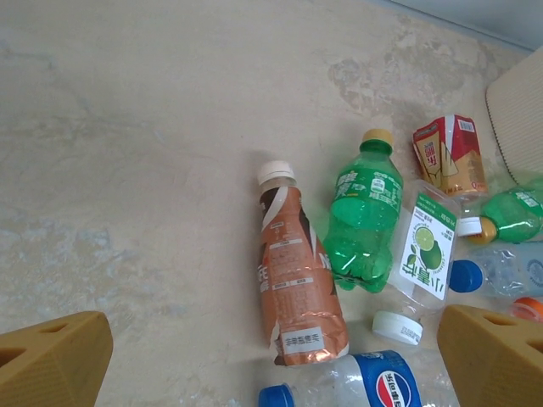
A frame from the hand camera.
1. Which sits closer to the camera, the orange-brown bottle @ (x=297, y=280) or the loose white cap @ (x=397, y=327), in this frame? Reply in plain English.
the orange-brown bottle
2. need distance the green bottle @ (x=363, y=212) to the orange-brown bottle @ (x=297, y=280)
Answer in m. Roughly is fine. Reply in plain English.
Just about 0.09 m.
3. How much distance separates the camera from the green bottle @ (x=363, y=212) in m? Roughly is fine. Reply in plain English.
Roughly 0.28 m.
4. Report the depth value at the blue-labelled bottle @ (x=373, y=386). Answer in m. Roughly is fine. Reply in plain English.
Approximately 0.24 m.
